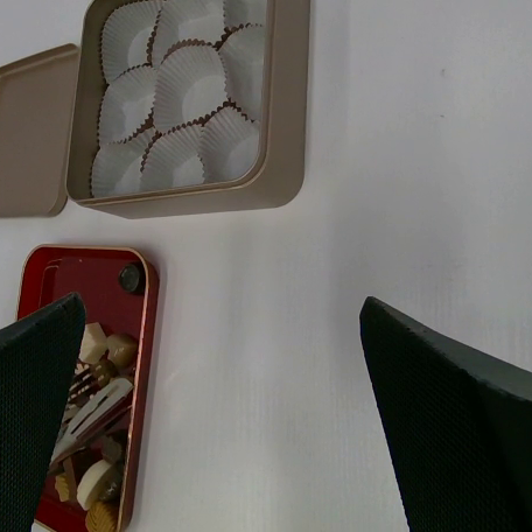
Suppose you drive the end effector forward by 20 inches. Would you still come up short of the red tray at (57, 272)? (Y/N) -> N.
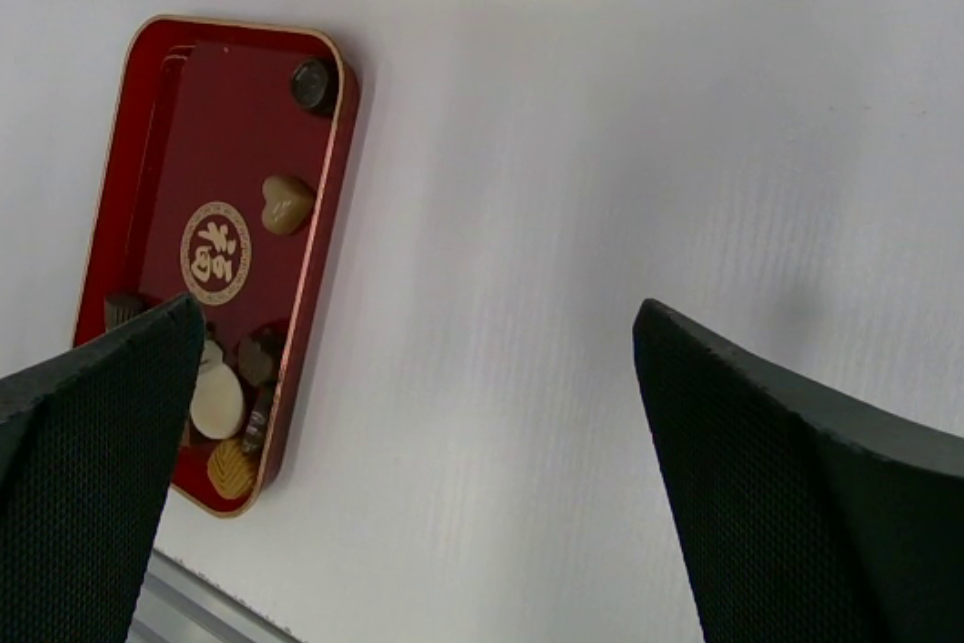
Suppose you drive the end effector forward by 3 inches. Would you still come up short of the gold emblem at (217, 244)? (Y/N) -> Y.
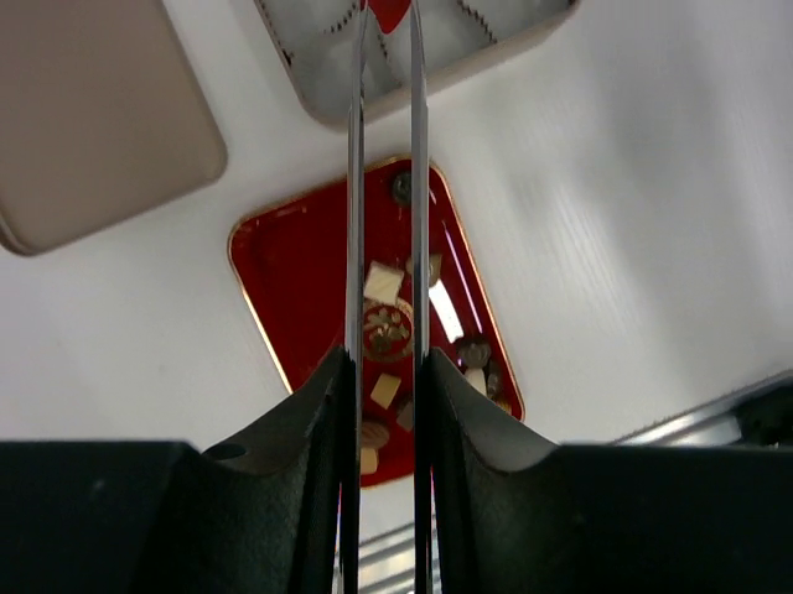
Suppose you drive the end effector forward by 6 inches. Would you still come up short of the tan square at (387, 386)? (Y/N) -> N.
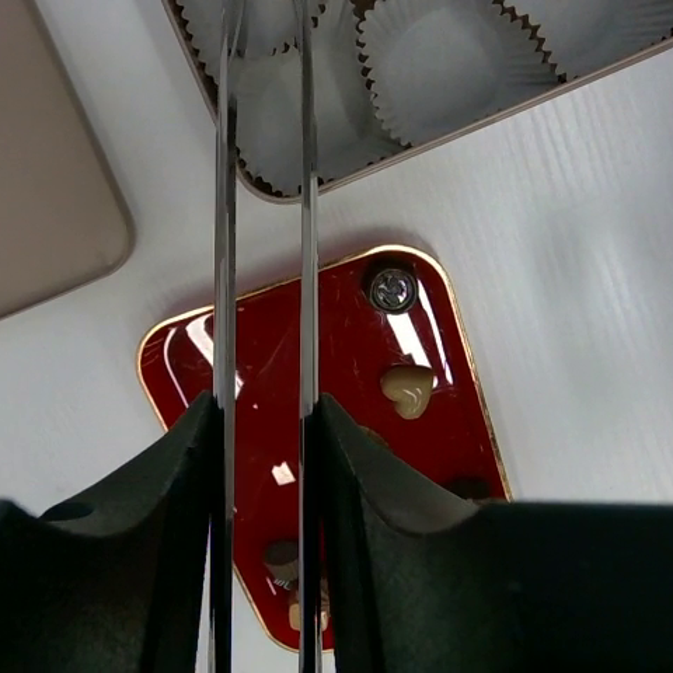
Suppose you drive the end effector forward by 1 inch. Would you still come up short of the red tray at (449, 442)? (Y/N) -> Y.
